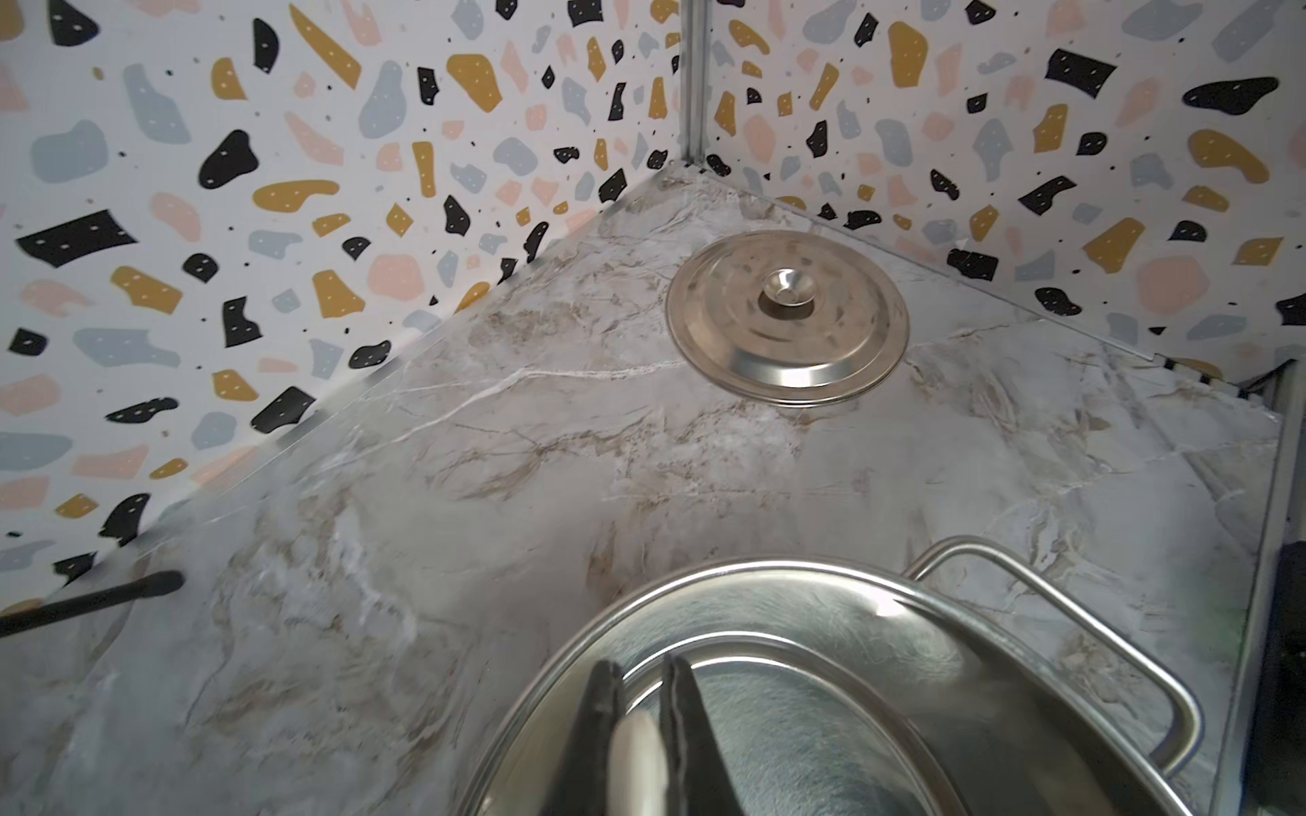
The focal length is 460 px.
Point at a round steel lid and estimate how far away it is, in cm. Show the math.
Location: (786, 315)
Edges: (670, 288), (905, 346)
Size in the image = sqrt((905 - 670)^2 + (346 - 288)^2) = 242 px
Actual size ≈ 25.8 cm
Distance = focal length * actual size / size in the image = 460 * 25.8 / 242 = 49.0 cm
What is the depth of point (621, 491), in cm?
40.5
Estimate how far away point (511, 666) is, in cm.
33.5
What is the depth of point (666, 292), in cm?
53.9
